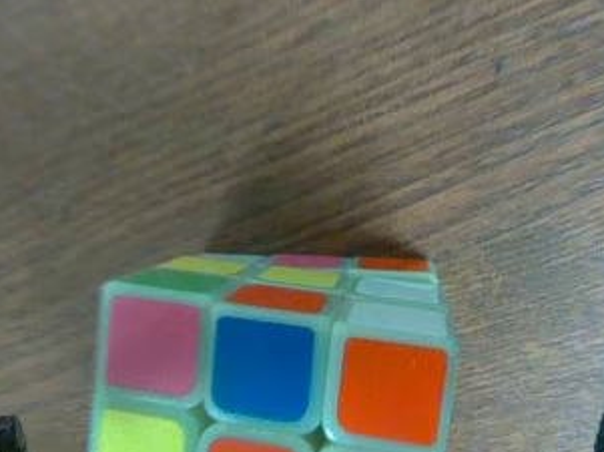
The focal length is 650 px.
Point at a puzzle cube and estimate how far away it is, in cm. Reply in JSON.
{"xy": [271, 406], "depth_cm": 9.9}
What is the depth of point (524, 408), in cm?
14.8
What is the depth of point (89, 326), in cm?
16.7
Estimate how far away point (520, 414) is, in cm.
14.8
